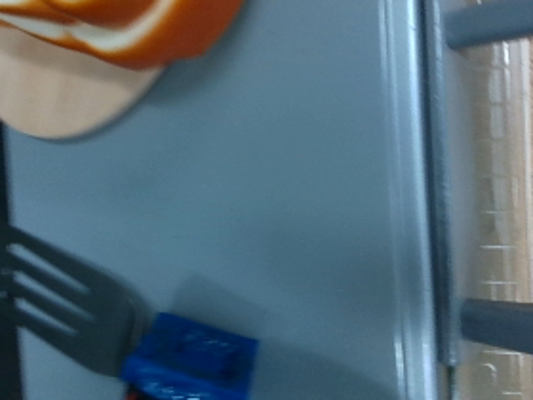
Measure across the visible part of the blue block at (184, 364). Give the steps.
Physical size ~ 3.9 cm
Endpoints: (135, 349), (248, 384)
Size in pixels = sqrt((248 - 135)**2 + (384 - 349)**2) = 118 px
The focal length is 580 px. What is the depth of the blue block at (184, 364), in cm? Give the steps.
Distance = focal length * physical size / size in pixels = 580 * 3.9 / 118 = 19.2 cm
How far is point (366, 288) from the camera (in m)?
0.206
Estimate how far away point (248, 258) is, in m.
0.223
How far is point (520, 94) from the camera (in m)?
0.326
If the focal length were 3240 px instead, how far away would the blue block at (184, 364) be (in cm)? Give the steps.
Distance = focal length * physical size / size in pixels = 3240 * 3.9 / 118 = 107.1 cm
